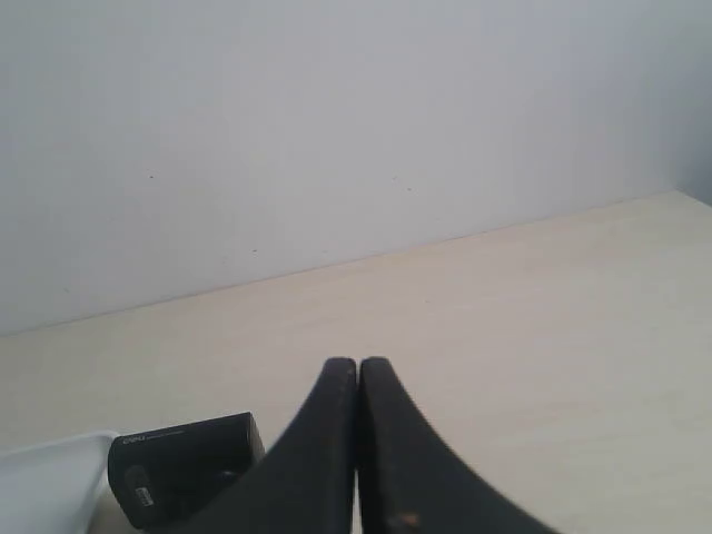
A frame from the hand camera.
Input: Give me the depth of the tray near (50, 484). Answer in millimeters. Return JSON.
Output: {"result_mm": 444}
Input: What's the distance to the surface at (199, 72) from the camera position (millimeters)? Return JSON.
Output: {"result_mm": 568}
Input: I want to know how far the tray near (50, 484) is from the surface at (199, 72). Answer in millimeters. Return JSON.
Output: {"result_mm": 399}
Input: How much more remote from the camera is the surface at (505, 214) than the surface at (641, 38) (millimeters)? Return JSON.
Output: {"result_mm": 95}
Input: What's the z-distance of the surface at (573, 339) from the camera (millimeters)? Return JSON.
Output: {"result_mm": 475}
